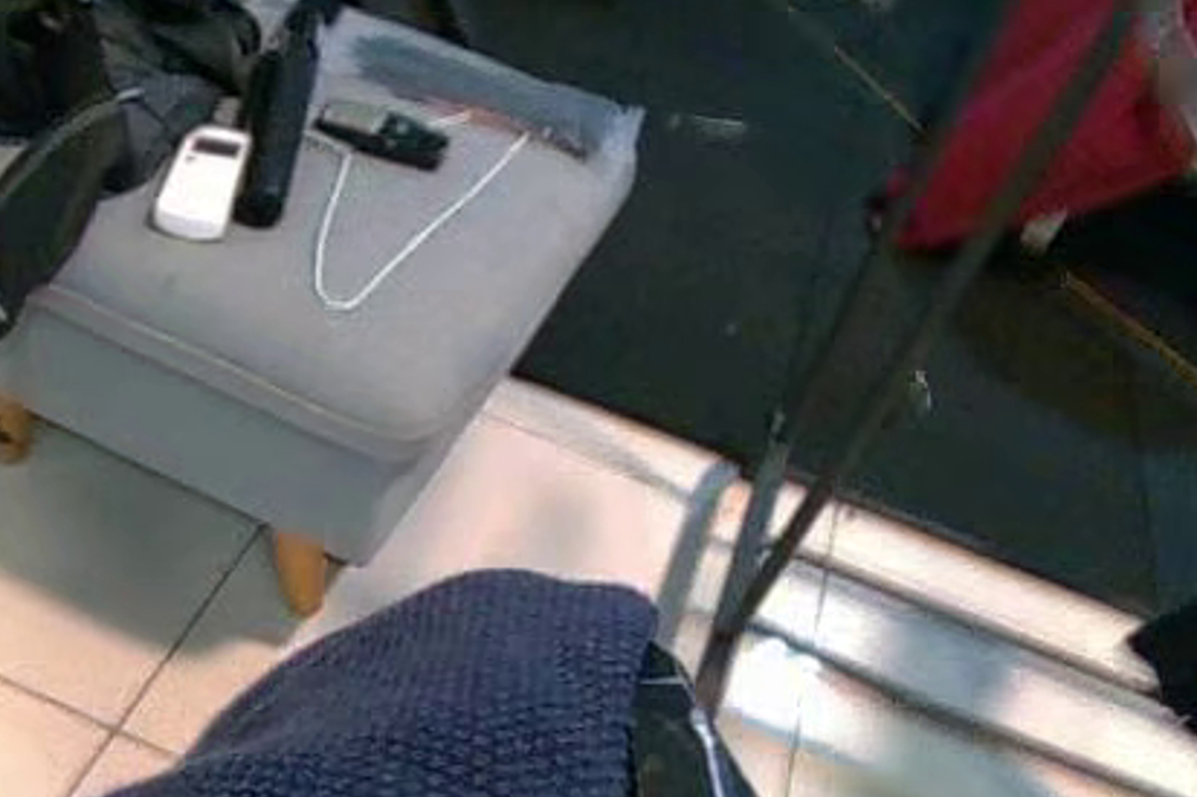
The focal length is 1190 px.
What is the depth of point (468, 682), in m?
0.084
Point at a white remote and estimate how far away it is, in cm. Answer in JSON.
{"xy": [207, 175], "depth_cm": 92.3}
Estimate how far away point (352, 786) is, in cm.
7.2
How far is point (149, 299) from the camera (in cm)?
87.7
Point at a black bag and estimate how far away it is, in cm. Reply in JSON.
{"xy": [13, 33], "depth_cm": 87.4}
